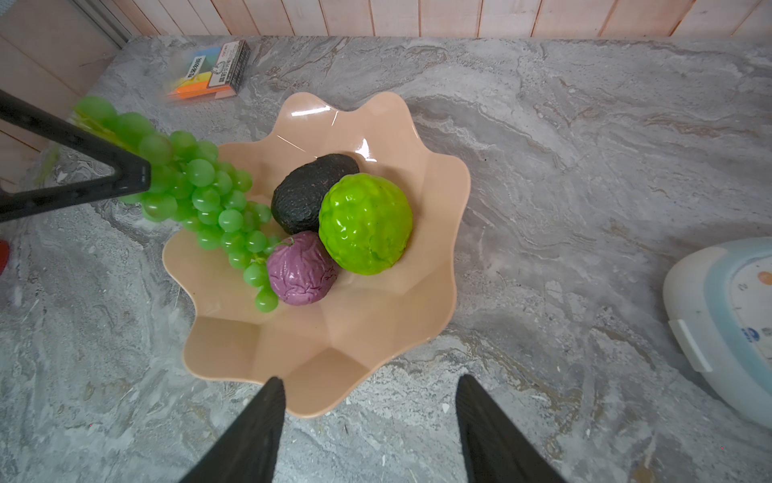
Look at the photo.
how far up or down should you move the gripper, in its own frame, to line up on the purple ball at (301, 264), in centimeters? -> down 2.3 cm
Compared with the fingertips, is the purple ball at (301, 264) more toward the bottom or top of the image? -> top
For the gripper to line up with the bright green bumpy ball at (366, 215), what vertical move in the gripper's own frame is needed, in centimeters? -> up 1.4 cm
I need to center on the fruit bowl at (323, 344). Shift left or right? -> left
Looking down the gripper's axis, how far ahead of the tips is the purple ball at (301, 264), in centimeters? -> 11.5 cm
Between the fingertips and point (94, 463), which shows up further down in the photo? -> point (94, 463)
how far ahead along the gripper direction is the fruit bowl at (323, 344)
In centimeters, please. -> 9.4 cm
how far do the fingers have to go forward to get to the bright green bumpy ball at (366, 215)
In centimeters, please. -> 11.6 cm
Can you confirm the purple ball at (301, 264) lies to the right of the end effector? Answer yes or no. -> no
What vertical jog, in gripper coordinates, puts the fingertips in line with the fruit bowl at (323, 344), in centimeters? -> down 8.1 cm
